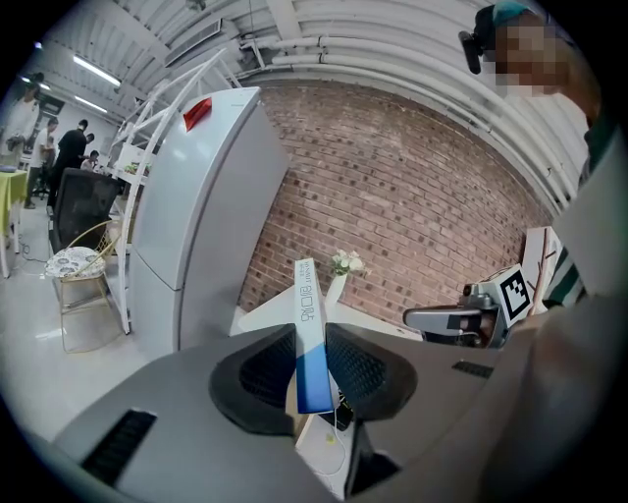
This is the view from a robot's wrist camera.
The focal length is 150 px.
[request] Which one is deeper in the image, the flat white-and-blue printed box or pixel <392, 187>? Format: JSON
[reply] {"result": "pixel <392, 187>"}
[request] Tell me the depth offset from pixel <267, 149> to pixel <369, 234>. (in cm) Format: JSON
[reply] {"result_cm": 25.0}
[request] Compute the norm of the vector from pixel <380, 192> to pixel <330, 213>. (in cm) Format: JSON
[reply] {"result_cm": 35.7}
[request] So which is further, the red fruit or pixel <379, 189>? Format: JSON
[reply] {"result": null}
